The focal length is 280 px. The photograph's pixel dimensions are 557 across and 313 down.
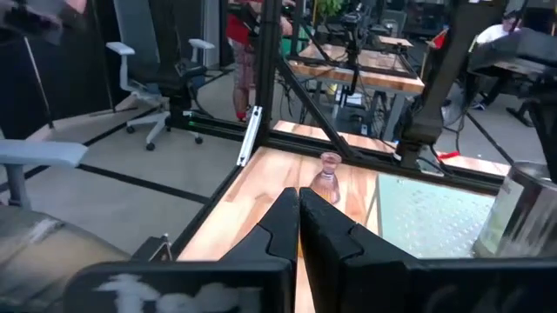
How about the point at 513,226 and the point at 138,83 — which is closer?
the point at 513,226

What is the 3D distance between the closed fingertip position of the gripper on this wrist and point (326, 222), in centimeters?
3.3

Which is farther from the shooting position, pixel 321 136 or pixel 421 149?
pixel 321 136

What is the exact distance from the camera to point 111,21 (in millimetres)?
2421

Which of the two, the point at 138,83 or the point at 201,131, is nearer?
the point at 201,131

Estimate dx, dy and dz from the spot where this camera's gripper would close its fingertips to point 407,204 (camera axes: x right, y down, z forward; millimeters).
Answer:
(142, 39, 220)

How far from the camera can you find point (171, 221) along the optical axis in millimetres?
1608

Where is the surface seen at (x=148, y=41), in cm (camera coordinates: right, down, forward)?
(-96.3, -85.8, 211.3)

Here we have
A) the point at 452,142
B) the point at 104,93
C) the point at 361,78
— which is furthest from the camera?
the point at 452,142

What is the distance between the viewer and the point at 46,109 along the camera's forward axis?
7.375 ft

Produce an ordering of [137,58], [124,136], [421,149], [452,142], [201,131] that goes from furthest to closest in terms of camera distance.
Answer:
[452,142], [124,136], [137,58], [201,131], [421,149]

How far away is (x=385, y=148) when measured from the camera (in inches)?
30.05

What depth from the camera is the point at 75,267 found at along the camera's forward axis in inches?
22.00

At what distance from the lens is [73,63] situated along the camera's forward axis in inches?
90.57

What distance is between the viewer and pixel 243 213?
1.689 ft

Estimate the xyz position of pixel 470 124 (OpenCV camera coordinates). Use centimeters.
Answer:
(233.8, -37.3, 339.3)

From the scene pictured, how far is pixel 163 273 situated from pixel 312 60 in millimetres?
1812

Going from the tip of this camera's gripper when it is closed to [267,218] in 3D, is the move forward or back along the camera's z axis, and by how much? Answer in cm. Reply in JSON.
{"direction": "back", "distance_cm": 3.1}

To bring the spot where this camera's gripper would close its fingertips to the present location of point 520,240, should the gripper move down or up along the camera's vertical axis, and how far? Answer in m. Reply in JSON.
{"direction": "down", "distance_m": 0.053}

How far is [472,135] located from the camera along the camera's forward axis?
3.152 metres

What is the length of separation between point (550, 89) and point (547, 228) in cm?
11.8

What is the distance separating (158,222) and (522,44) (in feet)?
5.514

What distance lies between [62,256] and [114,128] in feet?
7.199

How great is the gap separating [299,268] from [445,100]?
43.9 centimetres

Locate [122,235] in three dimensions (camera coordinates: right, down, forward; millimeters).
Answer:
(-819, 422, 1493)

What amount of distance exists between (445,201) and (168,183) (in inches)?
71.17

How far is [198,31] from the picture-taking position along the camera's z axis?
3.444 meters
